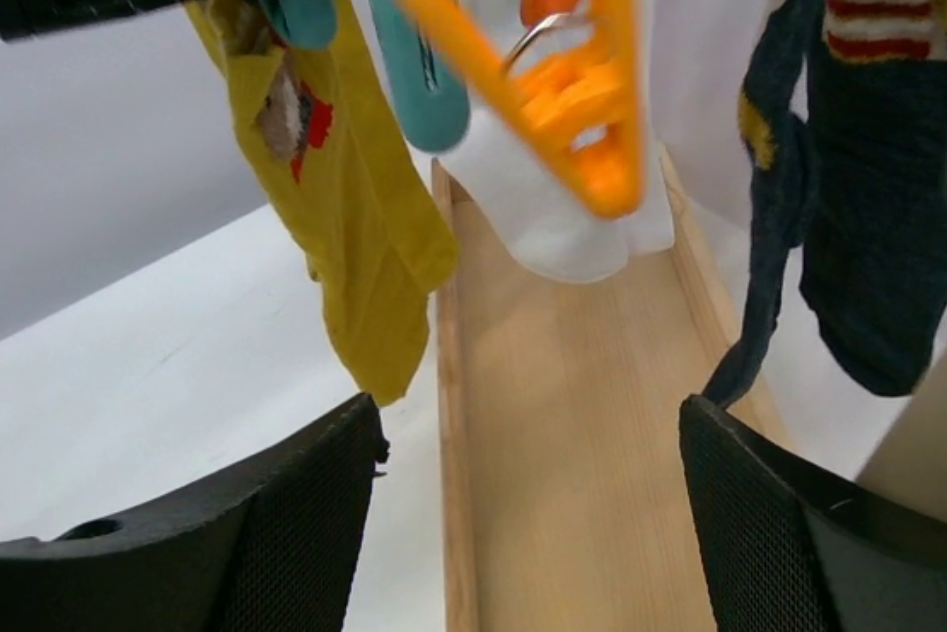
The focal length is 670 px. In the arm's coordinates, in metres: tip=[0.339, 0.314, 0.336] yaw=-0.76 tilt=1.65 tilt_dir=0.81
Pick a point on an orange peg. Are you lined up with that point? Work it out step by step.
Orange peg: pixel (570, 84)
Spot straight below the gripper: (531, 405)
Offset right in the image ≈ 0.008 m
Offset up in the image ≈ 0.009 m
Image right, in the arm's axes = (cos(yaw), sin(yaw)) = (cos(-0.76), sin(-0.76)) = (0.725, -0.689)
Image up, in the arm's axes = (-sin(yaw), cos(yaw)) = (0.689, 0.725)
Move = offset right * image right + offset up * image up = 0.008 * (0.725, -0.689) + 0.009 * (0.689, 0.725) = (0.012, 0.001) m
New position = tip + move = (0.339, 0.314) + (0.012, 0.001) = (0.351, 0.315) m
Distance to move = sqrt(0.012^2 + 0.001^2) = 0.012 m
Lined up (within 0.02 m)? 0.012 < 0.02, so yes
